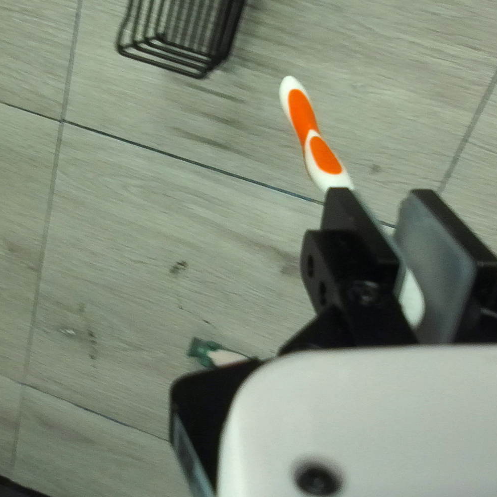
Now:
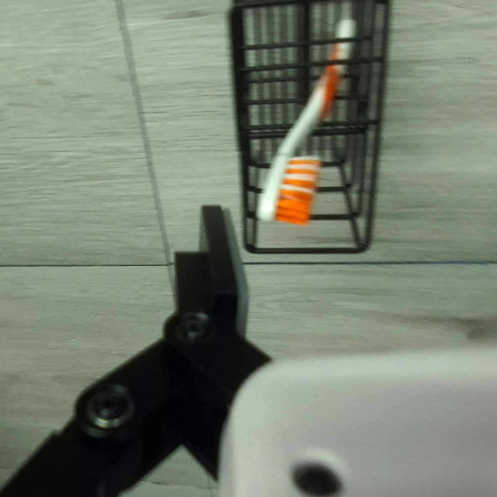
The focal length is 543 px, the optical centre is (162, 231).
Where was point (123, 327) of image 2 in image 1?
[3, 175]
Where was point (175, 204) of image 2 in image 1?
[85, 61]
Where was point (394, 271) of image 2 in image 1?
[240, 187]
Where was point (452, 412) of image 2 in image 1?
on the gripper
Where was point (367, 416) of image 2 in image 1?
on the gripper
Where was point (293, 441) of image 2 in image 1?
on the gripper
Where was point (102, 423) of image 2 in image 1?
on the gripper
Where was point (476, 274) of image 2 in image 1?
[302, 211]
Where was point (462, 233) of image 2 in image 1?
[299, 166]
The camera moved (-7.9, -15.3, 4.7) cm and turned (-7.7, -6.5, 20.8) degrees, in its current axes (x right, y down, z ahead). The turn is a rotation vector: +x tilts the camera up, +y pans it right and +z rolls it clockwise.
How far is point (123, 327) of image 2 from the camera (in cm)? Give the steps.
Match in image 1: (3, 175)
Lens distortion: small
Corrected for the turn = (3, 175) rotated by (7.7, 6.5, -20.8) degrees = (43, 153)
Shift in y = 153 - 327 = -174 px
Pixels from centre = 153 - 231 = -78 px
Depth = (focal length × move down - pixels from centre × move ahead) / shift = (543 × (-15.3) - (-78) × 4.7) / (-174) = (-8307.9 - (-366.6)) / (-174) = -7941.3 / (-174) = 45.6 cm
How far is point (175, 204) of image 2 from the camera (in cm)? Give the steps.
Match in image 1: (85, 61)
Lens distortion: small
Corrected for the turn = (85, 61) rotated by (7.7, 6.5, -20.8) degrees = (73, 11)
Shift in y = 11 - 204 = -193 px
Pixels from centre = 11 - 231 = -220 px
Depth = (focal length × move down - pixels from centre × move ahead) / shift = (543 × (-15.3) - (-220) × 4.7) / (-193) = (-8307.9 - (-1034)) / (-193) = -7273.9 / (-193) = 37.7 cm
